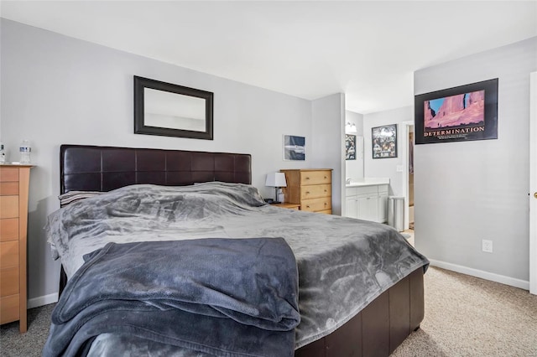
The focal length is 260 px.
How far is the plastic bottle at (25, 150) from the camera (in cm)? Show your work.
Edge pixels: (25, 140), (25, 164)
Physical size ≈ 20.2 cm
Apparent size = 164 − 140 = 24 px
Depth = focal length × physical size / apparent size = 260 × 20.2 / 24 = 218.8 cm
